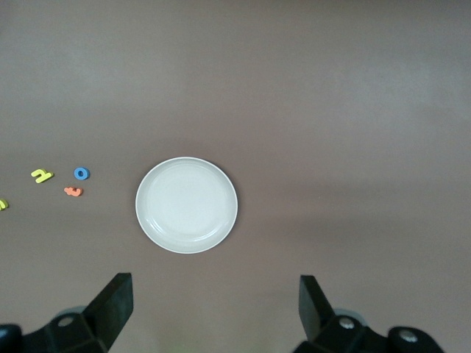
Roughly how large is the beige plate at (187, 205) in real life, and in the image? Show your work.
Physical span ~ 20.0 cm
Edge pixels: (135, 205), (238, 205)
Apparent span = 238 - 135 = 103 px
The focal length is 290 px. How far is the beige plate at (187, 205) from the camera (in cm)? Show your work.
Distance from the camera = focal length * physical span / apparent span = 290 * 20.0 / 103 = 56.3 cm
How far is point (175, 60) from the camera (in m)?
0.53
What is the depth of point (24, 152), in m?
0.55
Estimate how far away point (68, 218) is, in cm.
57.8
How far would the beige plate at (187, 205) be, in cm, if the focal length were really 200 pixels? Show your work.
Distance from the camera = focal length * physical span / apparent span = 200 * 20.0 / 103 = 38.8 cm
